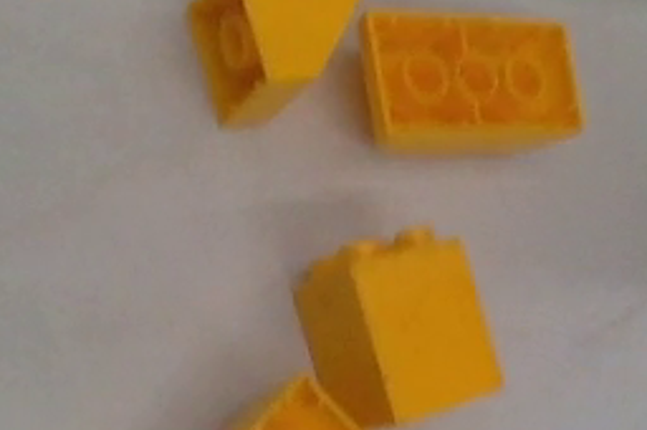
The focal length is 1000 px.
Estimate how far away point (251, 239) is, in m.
0.246
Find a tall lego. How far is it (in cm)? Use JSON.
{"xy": [390, 314], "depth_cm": 22.5}
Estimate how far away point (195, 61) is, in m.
0.246
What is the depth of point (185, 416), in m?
0.232
